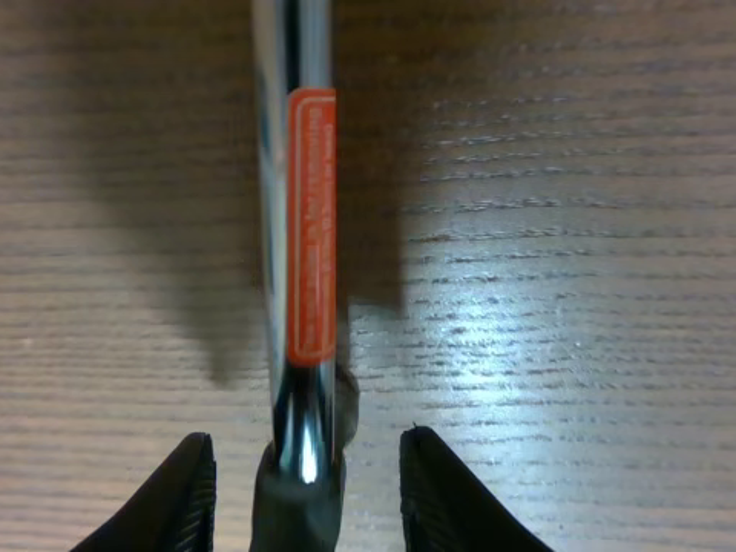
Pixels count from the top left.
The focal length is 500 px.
A ruler laid along the orange label at <313, 100> would read about 1.4 inches.
The range from the camera to the silver shaft is 2.1 inches.
The segment joining the orange label at <313, 100> and the silver shaft at <293, 22> has a length of 0.3 inches.
